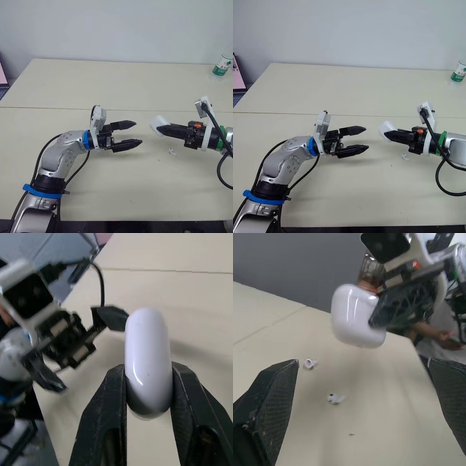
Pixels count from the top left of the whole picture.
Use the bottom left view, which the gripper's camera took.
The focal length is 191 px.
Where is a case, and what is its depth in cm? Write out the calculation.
Location: (148, 354)
Opposite edges: (124, 365), (170, 361)
Apparent size = √((170 - 124)² + (365 - 361)²) = 46 px
True size ≈ 2.0 cm
Distance = focal length × true size / apparent size = 191 × 2.0 / 46 = 8.3 cm
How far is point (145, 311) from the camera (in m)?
0.099
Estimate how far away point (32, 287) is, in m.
0.189
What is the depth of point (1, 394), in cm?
30.5
